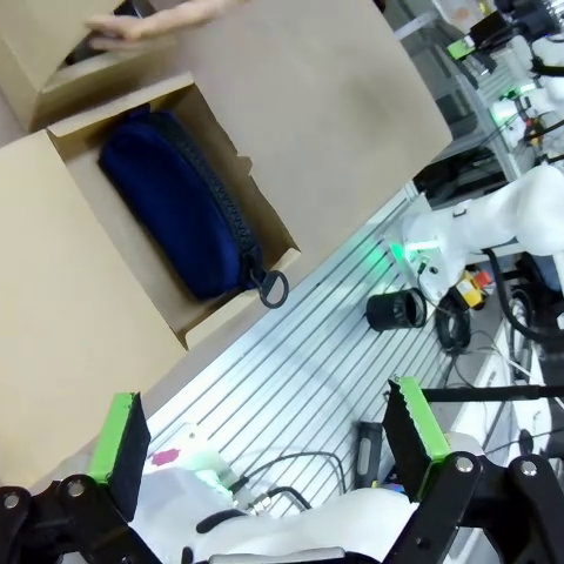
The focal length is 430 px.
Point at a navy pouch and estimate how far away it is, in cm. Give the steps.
Position in the image: (152, 159)
Endpoints: (124, 121), (243, 290)
Size in the image = √((243 − 124)² + (290 − 121)²) = 207 px
True size ≈ 21.9 cm
Distance from the camera = focal length × true size / size in the image = 430 × 21.9 / 207 = 45.5 cm
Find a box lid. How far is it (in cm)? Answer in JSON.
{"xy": [2, 282], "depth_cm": 30.4}
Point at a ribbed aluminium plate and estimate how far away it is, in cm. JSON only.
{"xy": [293, 387], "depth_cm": 73.4}
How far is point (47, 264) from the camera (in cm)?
32.6
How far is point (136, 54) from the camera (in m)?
0.396
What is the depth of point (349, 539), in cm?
30.5
